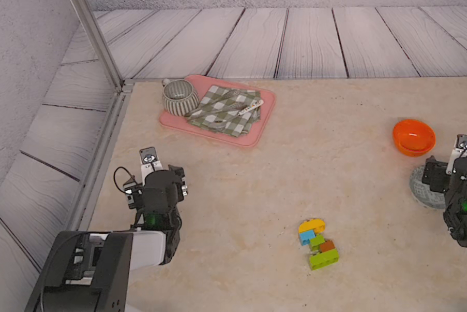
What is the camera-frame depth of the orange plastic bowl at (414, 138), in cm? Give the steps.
Opposite edges: (414, 118), (414, 157)
Physical size: about 10.7 cm
Apparent size = 157 - 118 = 39 px
Focal length: about 390 px
Depth = focal length * physical size / apparent size = 390 * 10.7 / 39 = 107.0 cm
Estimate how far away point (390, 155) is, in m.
1.053
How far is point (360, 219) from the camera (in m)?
0.937
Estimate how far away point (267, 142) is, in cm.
108.9
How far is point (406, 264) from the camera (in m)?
0.870
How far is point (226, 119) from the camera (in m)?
1.124
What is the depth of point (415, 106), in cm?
118.0
